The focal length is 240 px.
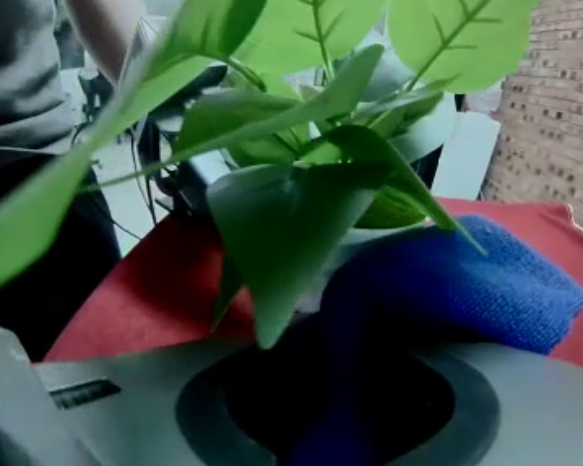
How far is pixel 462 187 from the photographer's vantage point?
1.588 m

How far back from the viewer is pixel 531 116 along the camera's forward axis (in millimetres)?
988

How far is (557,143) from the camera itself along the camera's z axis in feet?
2.700

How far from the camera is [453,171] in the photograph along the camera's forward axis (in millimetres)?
1561

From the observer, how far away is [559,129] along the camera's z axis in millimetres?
792

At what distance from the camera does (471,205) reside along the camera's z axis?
316mm
